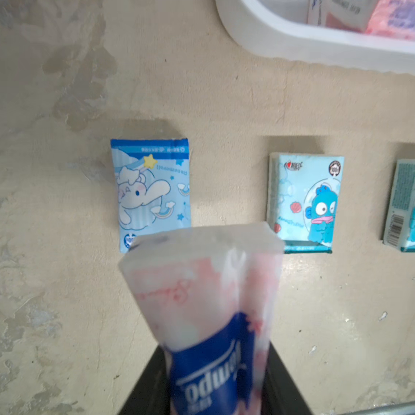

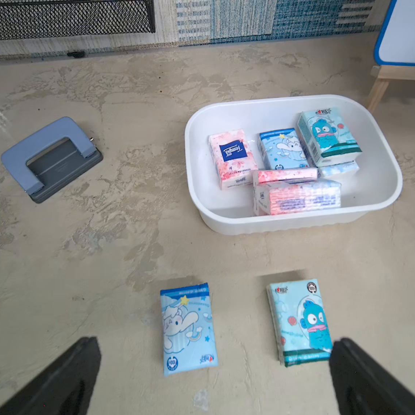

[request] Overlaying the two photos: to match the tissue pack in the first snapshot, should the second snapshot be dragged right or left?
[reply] right
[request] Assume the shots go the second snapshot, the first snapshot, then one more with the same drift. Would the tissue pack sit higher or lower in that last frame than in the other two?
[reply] higher
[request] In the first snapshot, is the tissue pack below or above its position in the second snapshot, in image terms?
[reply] above
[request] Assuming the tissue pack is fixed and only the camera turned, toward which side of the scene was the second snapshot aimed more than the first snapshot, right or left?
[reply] right
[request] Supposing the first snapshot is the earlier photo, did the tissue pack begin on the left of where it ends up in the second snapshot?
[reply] no
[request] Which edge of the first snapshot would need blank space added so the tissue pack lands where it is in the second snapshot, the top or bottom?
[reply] top
